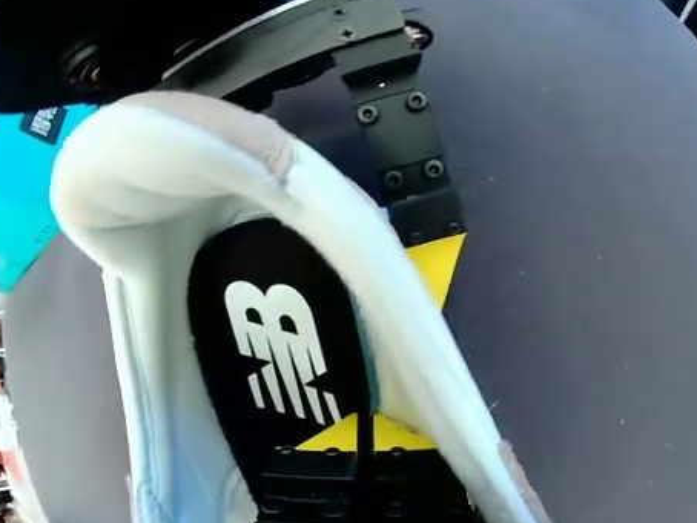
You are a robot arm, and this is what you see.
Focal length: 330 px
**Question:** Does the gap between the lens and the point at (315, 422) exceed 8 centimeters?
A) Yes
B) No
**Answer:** A

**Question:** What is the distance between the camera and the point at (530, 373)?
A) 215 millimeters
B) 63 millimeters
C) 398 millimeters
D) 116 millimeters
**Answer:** D

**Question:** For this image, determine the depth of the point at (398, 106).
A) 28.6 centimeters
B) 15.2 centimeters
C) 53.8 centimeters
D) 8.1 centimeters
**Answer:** D

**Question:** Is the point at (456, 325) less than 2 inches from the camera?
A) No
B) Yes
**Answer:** A

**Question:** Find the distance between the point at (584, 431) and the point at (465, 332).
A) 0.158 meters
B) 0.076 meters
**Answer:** B

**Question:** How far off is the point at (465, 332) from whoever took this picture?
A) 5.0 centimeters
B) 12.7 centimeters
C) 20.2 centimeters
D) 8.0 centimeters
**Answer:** B

